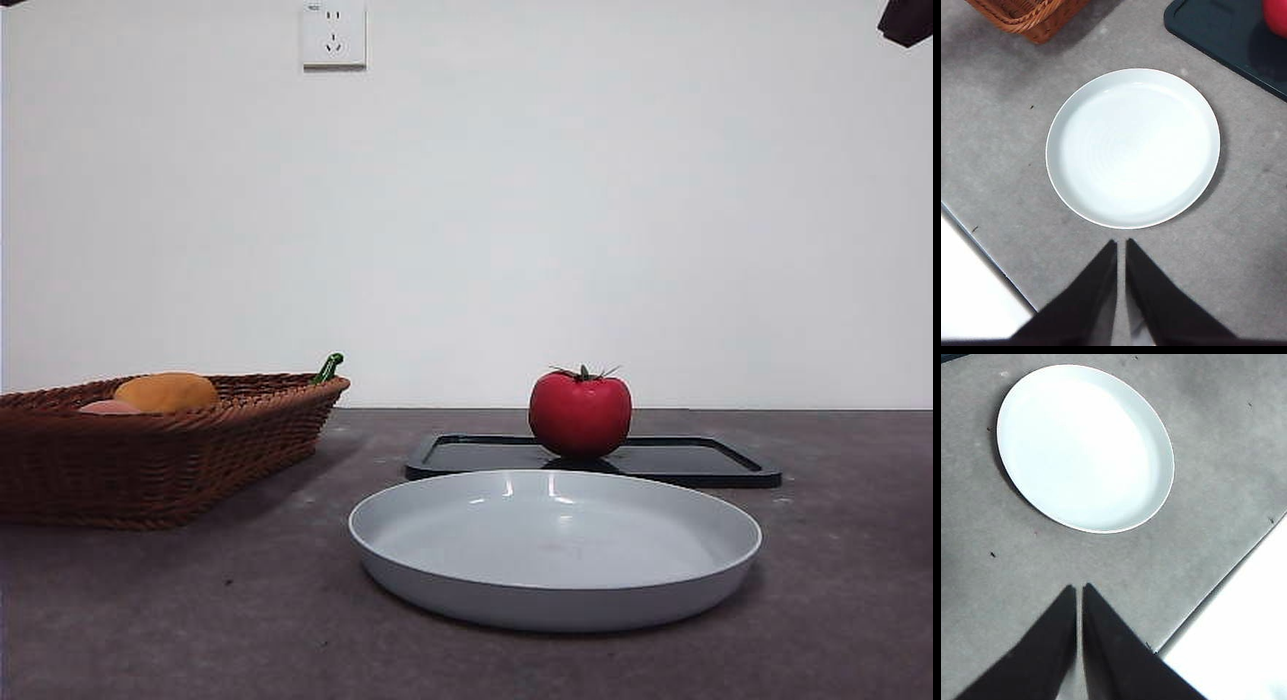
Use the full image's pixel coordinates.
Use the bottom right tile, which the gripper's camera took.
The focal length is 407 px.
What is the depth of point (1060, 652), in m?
0.09
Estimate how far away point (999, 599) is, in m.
0.34
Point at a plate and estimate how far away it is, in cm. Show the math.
Pixel: (1084, 447)
Opposite edges: (1018, 382), (1152, 516)
Apparent span = √((1152 − 1018)² + (516 − 382)²) = 190 px
Actual span ≈ 18.9 cm
Distance = focal length × actual span ÷ apparent span = 407 × 18.9 ÷ 190 = 40.5 cm
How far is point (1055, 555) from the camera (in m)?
0.37
